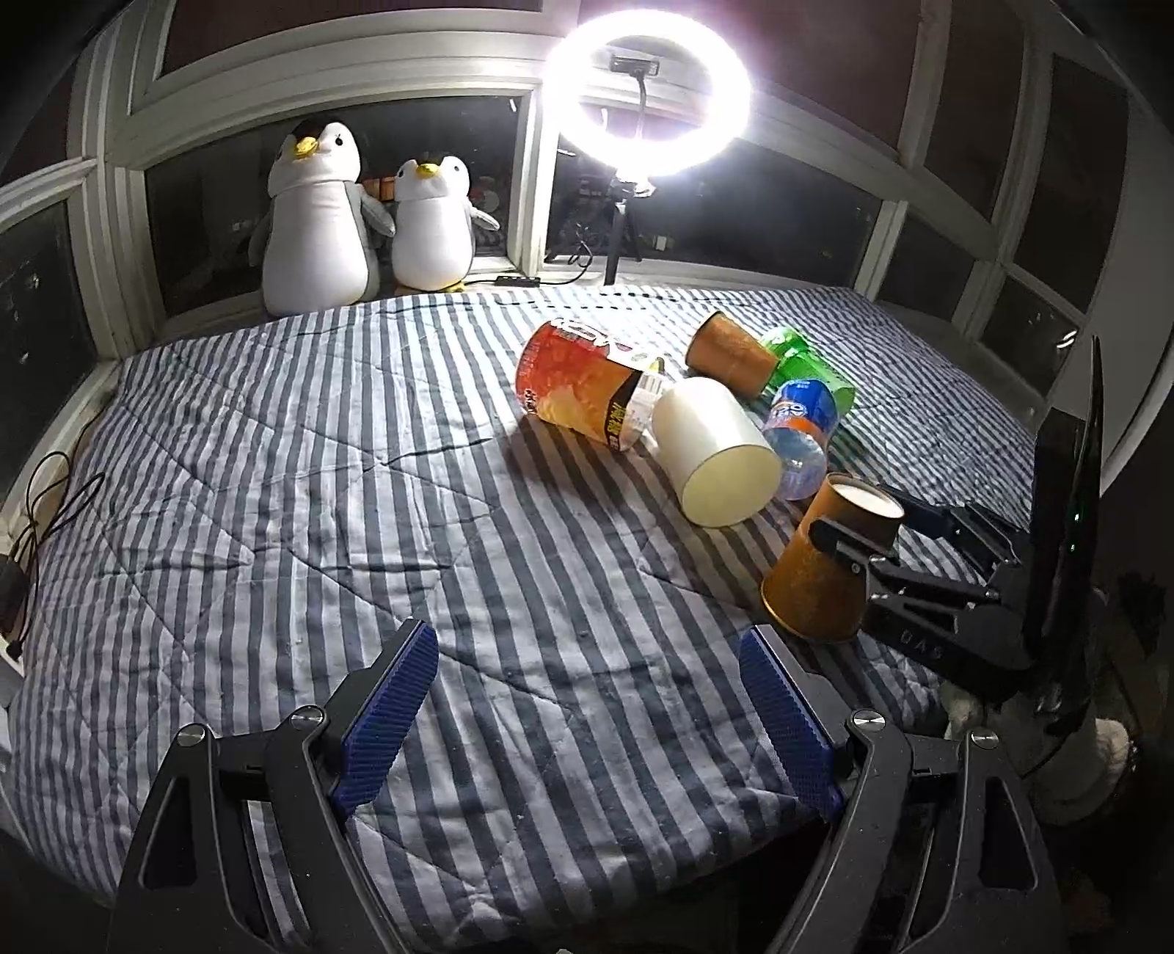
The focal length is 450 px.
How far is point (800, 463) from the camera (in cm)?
32.1
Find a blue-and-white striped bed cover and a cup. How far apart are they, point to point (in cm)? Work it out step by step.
Blue-and-white striped bed cover: pixel (312, 481), depth ≈ 29.5 cm
Cup: pixel (715, 455), depth ≈ 27.2 cm
Offset in the image plane ≈ 28.8 cm
Depth offset = 29.5 − 27.2 = 2.3 cm
Distance = √(offset in the image plane² + depth offset²) = √(28.8² + 2.3²) = 28.9 cm
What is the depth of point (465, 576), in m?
0.26
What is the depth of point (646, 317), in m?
0.58
